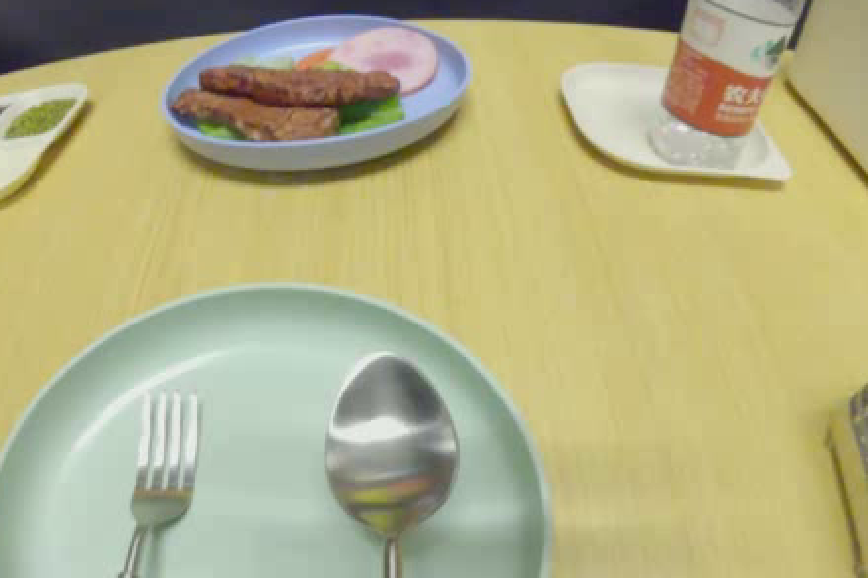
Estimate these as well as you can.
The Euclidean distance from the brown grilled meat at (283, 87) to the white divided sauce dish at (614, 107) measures 23.1 cm.
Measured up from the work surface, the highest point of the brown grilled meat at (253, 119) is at 3.4 cm.
